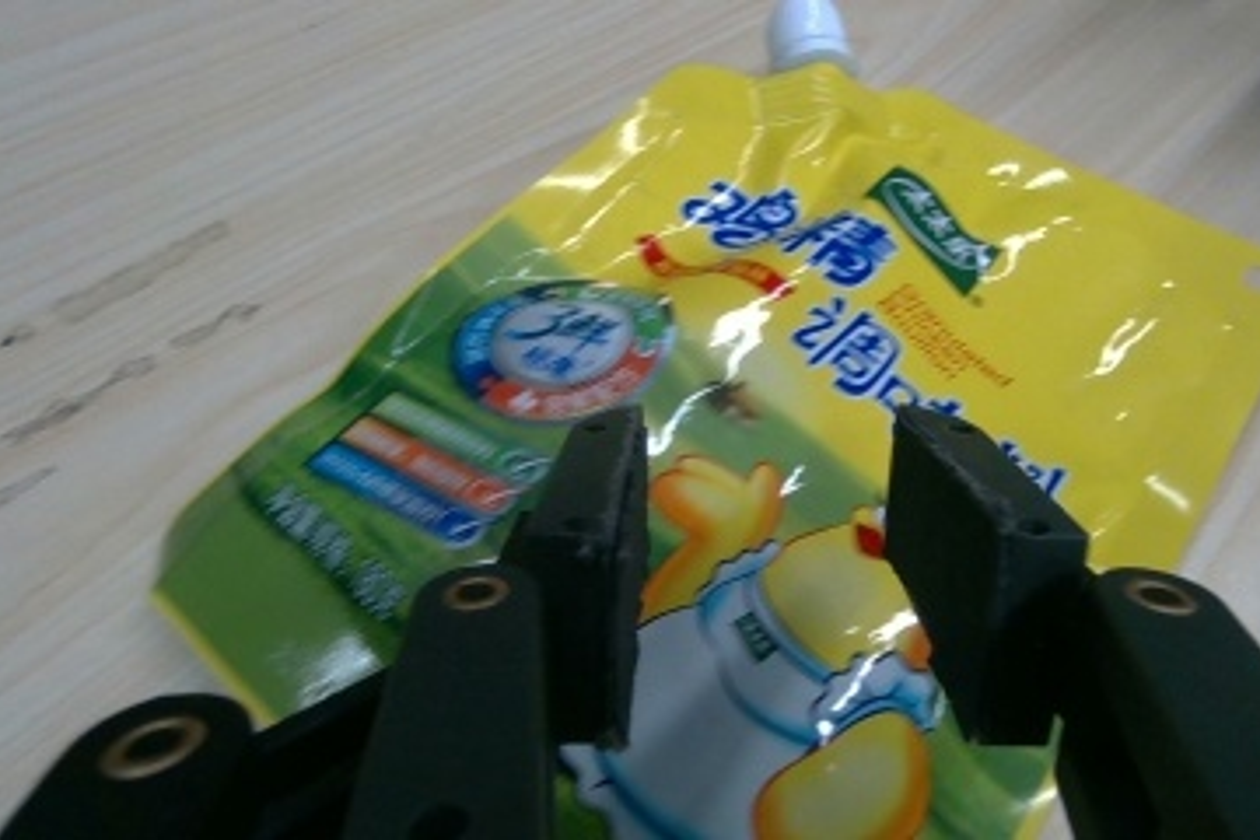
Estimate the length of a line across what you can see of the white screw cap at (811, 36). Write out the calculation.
True size ≈ 1.9 cm
Edges: (771, 36), (845, 36)
Apparent size = 845 - 771 = 74 px
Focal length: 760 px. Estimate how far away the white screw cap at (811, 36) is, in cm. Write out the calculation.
Depth = focal length × true size / apparent size = 760 × 1.9 / 74 = 19.5 cm
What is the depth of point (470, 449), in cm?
13.3
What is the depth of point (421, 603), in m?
0.066
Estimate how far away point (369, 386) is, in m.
0.142
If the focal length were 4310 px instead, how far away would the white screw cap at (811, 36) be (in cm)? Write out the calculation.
Depth = focal length × true size / apparent size = 4310 × 1.9 / 74 = 110.7 cm
